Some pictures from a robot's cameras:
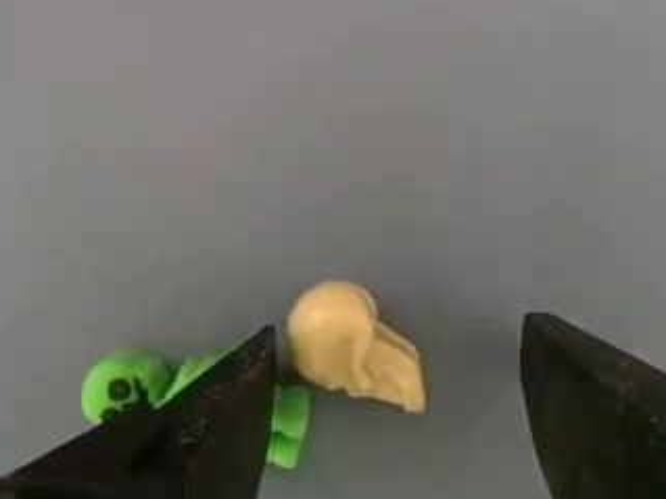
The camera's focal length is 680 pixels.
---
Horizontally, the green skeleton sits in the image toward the left.
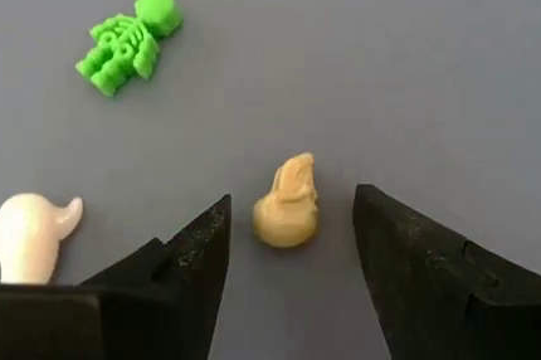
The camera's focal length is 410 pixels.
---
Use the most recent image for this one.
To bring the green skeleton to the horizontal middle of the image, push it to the right.
